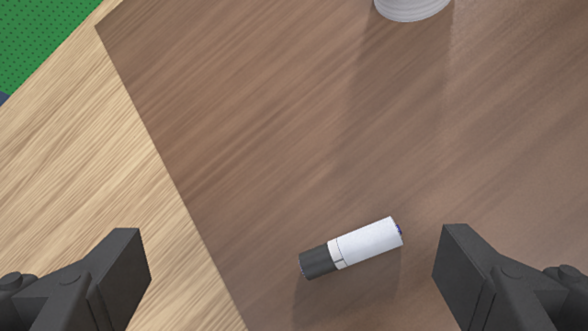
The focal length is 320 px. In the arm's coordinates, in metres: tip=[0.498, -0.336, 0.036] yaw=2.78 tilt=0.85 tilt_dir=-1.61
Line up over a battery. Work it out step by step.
Battery: pixel (350, 248)
Going straight down, the gripper lands at: (326, 262)
Gap right in the picture ≈ 0.012 m
Gap up in the picture ≈ 0.006 m
Picture right, in the arm's axes = (cos(yaw), sin(yaw)) = (cos(2.78), sin(2.78)) = (-0.935, 0.354)
Picture up, in the arm's axes = (-sin(yaw), cos(yaw)) = (-0.354, -0.935)
Move = gap right × picture right + gap up × picture up = 0.012 × (-0.935, 0.354) + 0.006 × (-0.354, -0.935) = (-0.013, -0.001) m
New position = tip + move = (0.498, -0.336) + (-0.013, -0.001) = (0.485, -0.337) m
Distance to move = √((-0.013)² + (-0.001)²) = 0.013 m
Lined up already (within 0.02 m)? 0.013 < 0.02, so yes
